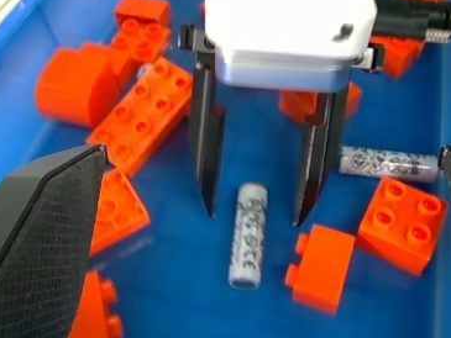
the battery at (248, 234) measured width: 1.3 cm
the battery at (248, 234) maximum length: 4.5 cm
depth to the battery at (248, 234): 20.6 cm
